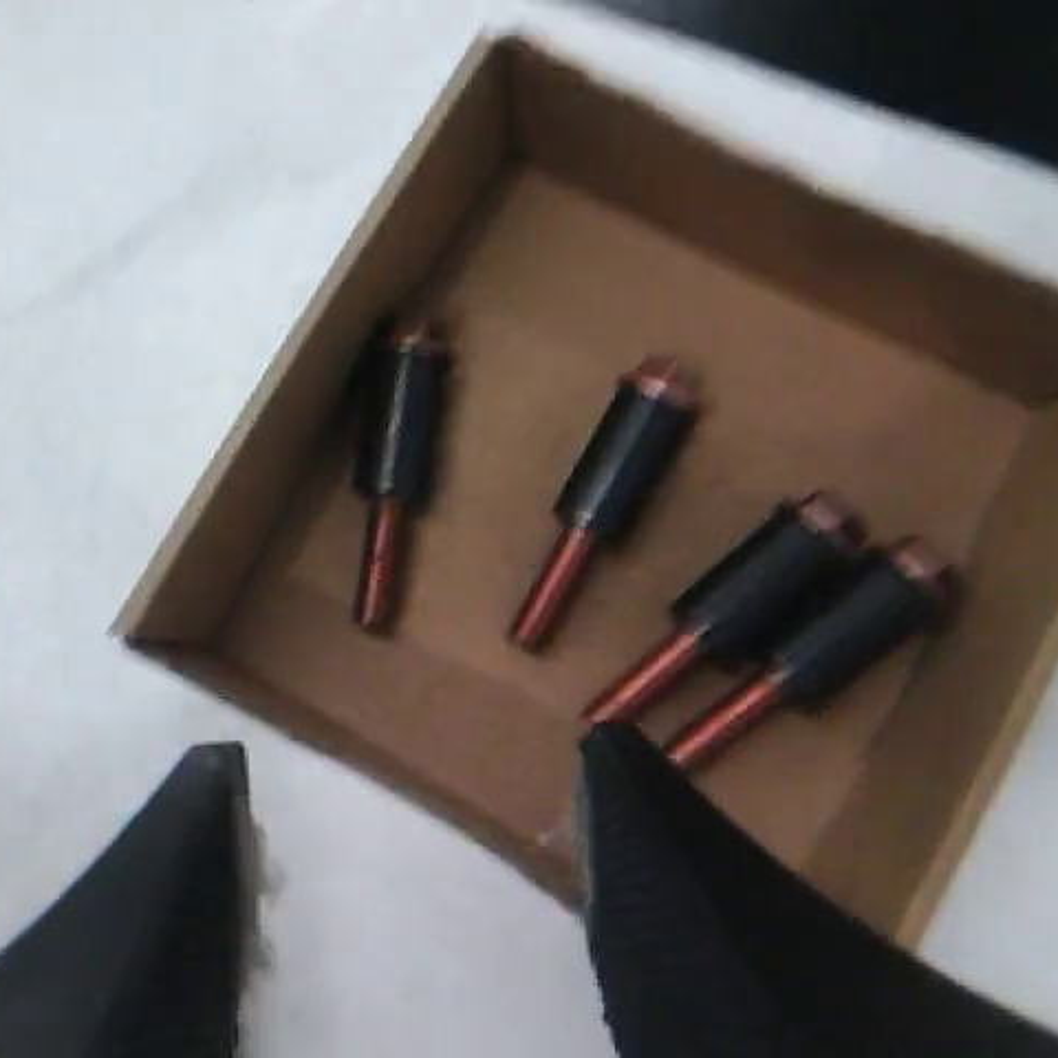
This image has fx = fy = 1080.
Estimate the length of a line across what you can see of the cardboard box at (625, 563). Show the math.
True span ≈ 16.3 cm
Opposite edges: (487, 841), (813, 190)
Apparent span = √((813 - 487)² + (841 - 190)²) = 728 px
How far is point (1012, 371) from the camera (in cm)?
26.0
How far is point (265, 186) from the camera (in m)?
0.292
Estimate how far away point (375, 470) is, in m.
0.263
